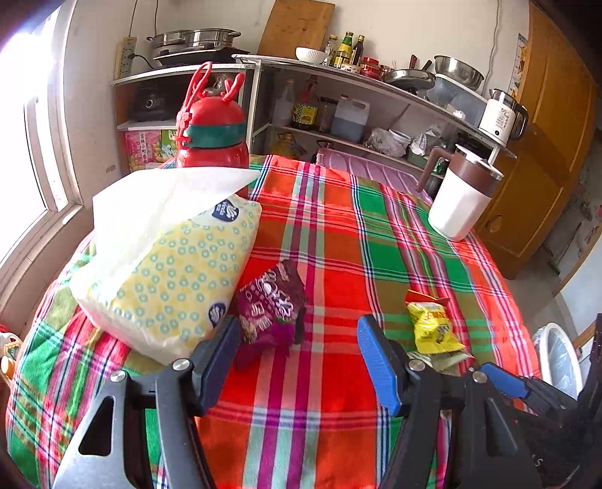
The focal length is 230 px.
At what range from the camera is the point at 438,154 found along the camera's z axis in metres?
0.29

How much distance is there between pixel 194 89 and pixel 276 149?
108.1 cm

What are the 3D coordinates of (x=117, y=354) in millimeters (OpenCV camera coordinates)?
(-126, 67, 115)

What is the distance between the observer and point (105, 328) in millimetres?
110

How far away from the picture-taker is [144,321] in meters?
0.09

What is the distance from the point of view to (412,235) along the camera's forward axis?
11.27 inches

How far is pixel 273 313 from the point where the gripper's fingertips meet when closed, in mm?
14

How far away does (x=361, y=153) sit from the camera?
3.448ft

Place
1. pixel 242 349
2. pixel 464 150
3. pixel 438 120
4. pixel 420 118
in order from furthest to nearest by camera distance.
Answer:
pixel 420 118 > pixel 438 120 > pixel 464 150 > pixel 242 349

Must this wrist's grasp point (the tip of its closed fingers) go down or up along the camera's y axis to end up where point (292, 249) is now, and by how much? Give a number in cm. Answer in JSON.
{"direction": "up", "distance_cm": 4.4}

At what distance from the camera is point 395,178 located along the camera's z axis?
0.95m

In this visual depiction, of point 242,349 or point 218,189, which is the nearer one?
point 242,349

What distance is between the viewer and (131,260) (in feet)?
0.34

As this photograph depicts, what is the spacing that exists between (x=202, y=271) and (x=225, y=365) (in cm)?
6.1

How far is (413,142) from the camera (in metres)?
0.95

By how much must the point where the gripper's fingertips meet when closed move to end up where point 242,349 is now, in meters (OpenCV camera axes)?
(-0.034, 0.022, 0.003)

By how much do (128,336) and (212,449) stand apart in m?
0.08

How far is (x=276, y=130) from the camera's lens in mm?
1059

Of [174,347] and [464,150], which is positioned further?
[464,150]

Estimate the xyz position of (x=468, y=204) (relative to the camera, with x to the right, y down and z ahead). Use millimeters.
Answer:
(243, -78, 256)

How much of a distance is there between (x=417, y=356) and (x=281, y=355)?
10.3cm

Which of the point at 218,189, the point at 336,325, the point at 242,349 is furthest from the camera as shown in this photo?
the point at 336,325

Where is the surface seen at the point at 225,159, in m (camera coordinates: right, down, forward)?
(-0.064, -0.088, 0.186)

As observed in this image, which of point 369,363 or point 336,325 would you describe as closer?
point 369,363

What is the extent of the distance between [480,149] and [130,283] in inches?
59.43

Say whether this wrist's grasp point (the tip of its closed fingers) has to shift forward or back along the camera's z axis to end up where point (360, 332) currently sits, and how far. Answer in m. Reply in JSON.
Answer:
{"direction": "back", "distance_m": 0.019}

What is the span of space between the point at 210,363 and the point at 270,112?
1.14m
